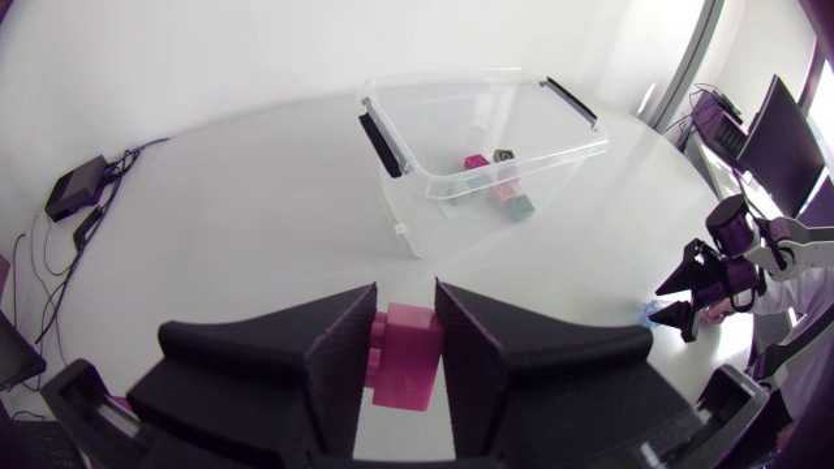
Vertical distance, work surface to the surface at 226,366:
29.8 cm
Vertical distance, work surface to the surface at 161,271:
0.0 cm
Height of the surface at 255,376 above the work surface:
29.7 cm
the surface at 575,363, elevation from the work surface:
30.3 cm
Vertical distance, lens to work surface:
34.5 cm
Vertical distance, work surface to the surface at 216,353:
30.0 cm
